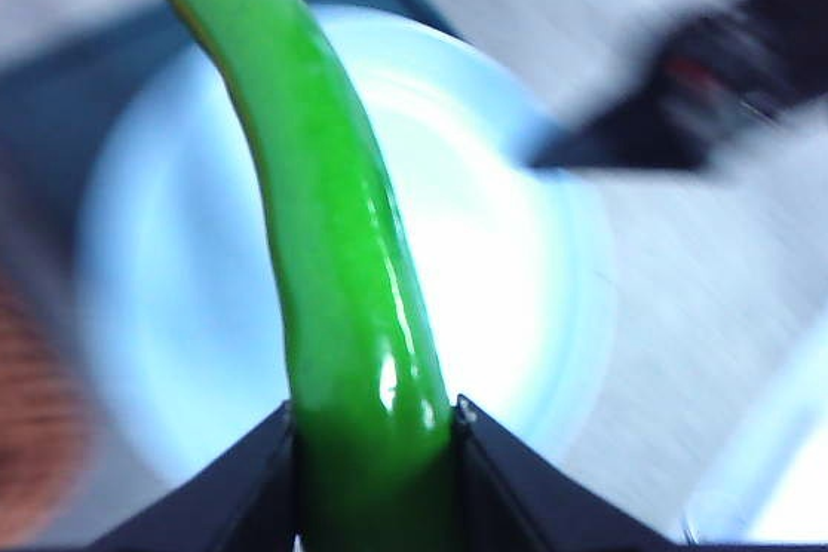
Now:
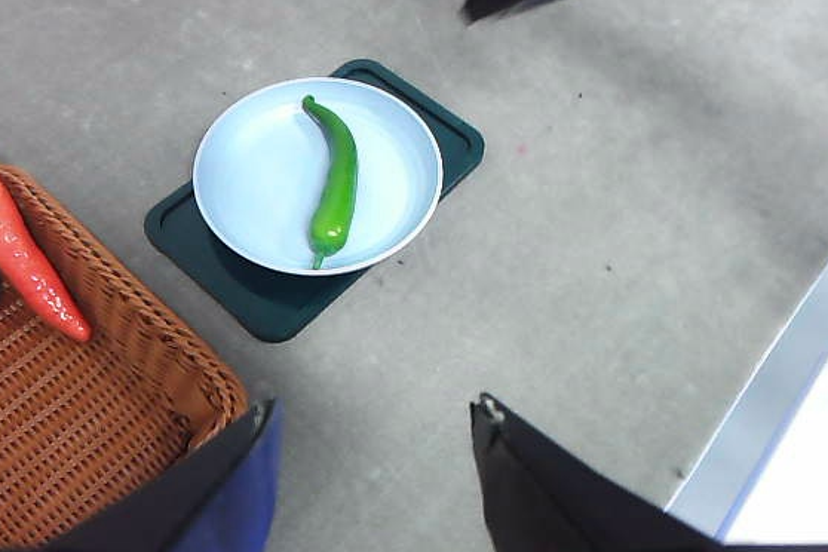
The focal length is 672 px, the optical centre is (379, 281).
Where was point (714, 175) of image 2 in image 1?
[730, 178]
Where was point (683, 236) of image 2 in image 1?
[689, 251]
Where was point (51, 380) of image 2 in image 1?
out of view
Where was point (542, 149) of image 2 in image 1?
[543, 100]
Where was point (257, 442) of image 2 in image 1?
on the gripper
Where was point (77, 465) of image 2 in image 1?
out of view
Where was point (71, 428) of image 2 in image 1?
out of view
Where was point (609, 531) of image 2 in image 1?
on the gripper
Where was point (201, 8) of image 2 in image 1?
out of view
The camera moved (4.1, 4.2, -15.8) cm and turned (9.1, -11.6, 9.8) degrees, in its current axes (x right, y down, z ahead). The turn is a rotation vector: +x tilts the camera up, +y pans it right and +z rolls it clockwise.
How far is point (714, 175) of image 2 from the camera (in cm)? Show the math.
In image 1: (730, 178)
Lens distortion: small
With the camera's turn undone = (730, 178) rotated by (-9.1, 11.6, -9.8) degrees = (899, 201)
Parallax in x = 899 − 714 = 185 px
Pixels from centre = 899 − 379 = 520 px
Depth = (focal length × move right − pixels from centre × move ahead) ÷ parallax = (672 × 4.1 − 520 × (-15.8)) ÷ 185 = (2755.2 − (-8216)) ÷ 185 = 10971.2 ÷ 185 = 59.3 cm
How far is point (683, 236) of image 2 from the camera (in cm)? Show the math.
In image 1: (689, 251)
Lens distortion: small
With the camera's turn undone = (689, 251) rotated by (-9.1, 11.6, -9.8) degrees = (871, 289)
Parallax in x = 871 − 683 = 188 px
Pixels from centre = 871 − 379 = 492 px
Depth = (focal length × move right − pixels from centre × move ahead) ÷ parallax = (672 × 4.1 − 492 × (-15.8)) ÷ 188 = (2755.2 − (-7773.6)) ÷ 188 = 10528.8 ÷ 188 = 56.0 cm
